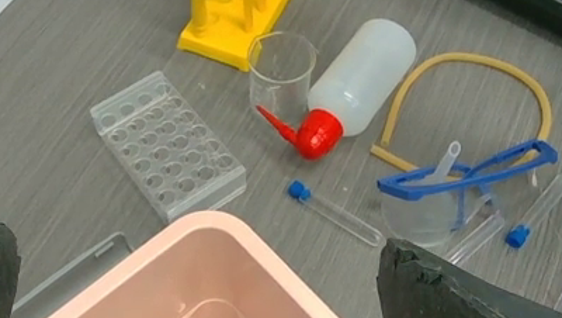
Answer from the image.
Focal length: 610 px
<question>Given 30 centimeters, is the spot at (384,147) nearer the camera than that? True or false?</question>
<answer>false</answer>
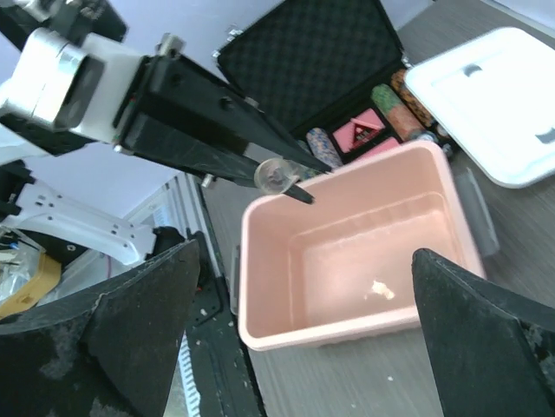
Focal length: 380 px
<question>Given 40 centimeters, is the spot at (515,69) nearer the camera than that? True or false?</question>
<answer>false</answer>
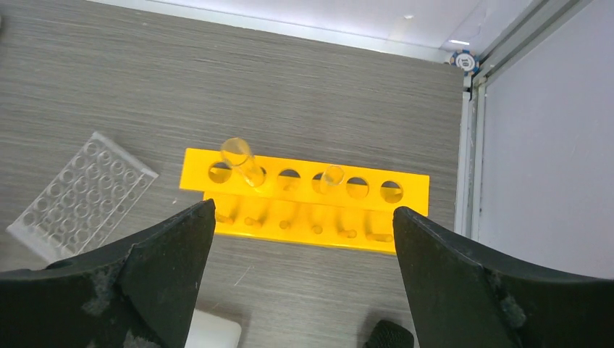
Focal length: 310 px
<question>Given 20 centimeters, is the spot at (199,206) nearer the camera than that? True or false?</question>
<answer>true</answer>
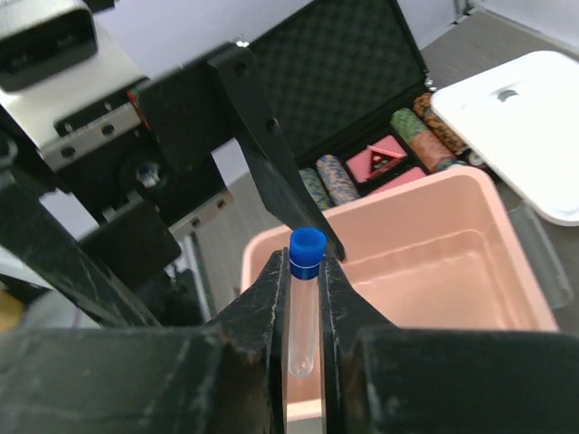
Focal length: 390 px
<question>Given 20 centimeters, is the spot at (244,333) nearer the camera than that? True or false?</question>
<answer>true</answer>
